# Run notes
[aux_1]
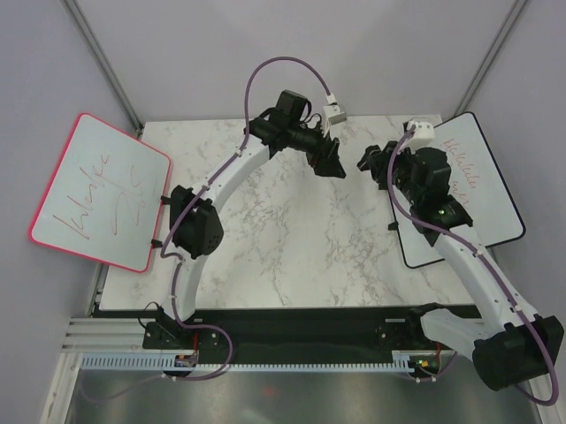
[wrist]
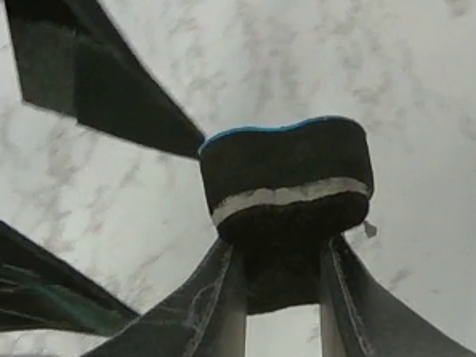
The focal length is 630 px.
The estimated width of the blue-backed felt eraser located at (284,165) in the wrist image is 1.0 inches.
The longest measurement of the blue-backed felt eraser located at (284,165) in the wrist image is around 1.4 inches.
